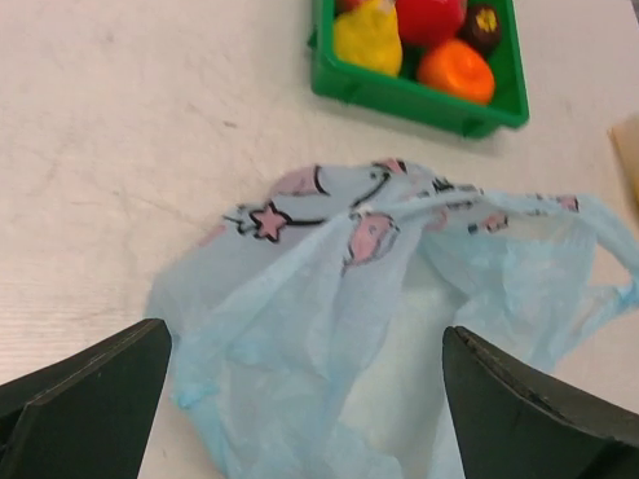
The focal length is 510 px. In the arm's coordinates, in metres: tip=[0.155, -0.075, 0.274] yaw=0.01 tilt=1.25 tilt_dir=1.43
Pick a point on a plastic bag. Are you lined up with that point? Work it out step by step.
Plastic bag: pixel (311, 310)
Where the gripper would land, going straight down: (193, 391)
Error right in the picture ≈ 0.055 m
Error up in the picture ≈ 0.046 m
Picture right, in the arm's axes = (cos(yaw), sin(yaw)) = (cos(0.01), sin(0.01)) = (1.000, 0.010)
Picture up, in the arm's axes = (-sin(yaw), cos(yaw)) = (-0.010, 1.000)
Move = error right × picture right + error up × picture up = 0.055 × (1.000, 0.010) + 0.046 × (-0.010, 1.000) = (0.055, 0.047) m
Goal = tip + move = (0.155, -0.075) + (0.055, 0.047) = (0.210, -0.028) m
Length of the move = √(0.055² + 0.047²) = 0.072 m
Lined up (within 0.02 m)? 0.072 ≥ 0.02, so no
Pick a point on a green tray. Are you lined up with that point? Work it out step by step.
Green tray: pixel (399, 96)
Where the gripper would land, going straight down: (193, 391)
Error right in the picture ≈ 0.181 m
Error up in the picture ≈ 0.301 m
Picture right, in the arm's axes = (cos(yaw), sin(yaw)) = (cos(0.01), sin(0.01)) = (1.000, 0.010)
Picture up, in the arm's axes = (-sin(yaw), cos(yaw)) = (-0.010, 1.000)
Move = error right × picture right + error up × picture up = 0.181 × (1.000, 0.010) + 0.301 × (-0.010, 1.000) = (0.178, 0.303) m
Goal = tip + move = (0.155, -0.075) + (0.178, 0.303) = (0.333, 0.228) m
Length of the move = √(0.178² + 0.303²) = 0.351 m
Lined up (within 0.02 m)? 0.351 ≥ 0.02, so no
